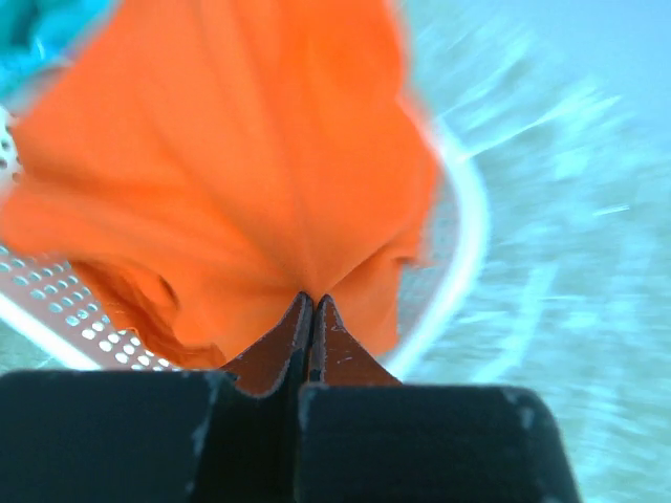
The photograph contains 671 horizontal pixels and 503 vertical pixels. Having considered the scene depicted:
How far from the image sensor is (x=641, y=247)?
1.309 feet

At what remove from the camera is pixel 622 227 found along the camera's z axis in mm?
393

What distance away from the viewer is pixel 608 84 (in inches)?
14.84

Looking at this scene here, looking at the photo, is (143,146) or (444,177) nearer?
(143,146)

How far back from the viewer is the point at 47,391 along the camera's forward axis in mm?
33

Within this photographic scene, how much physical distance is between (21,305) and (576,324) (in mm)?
432

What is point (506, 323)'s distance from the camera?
370mm

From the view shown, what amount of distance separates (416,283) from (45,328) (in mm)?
220

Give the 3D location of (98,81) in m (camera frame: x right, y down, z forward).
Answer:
(-0.111, -0.082, 0.191)

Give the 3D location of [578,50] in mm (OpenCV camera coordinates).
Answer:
(217, -181, 360)

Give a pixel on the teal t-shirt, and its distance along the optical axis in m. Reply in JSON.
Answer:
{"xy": [31, 37], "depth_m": 0.238}

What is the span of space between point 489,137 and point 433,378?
0.22 m

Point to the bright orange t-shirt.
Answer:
(241,168)

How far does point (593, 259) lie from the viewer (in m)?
0.39

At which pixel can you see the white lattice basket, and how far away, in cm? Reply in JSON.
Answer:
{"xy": [467, 241], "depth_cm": 26.4}

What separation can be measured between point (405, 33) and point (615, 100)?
21.7cm

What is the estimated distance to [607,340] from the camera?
396 mm

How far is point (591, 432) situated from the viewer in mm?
397

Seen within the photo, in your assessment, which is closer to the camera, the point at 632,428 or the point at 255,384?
the point at 255,384

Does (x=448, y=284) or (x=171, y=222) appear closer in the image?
(x=171, y=222)
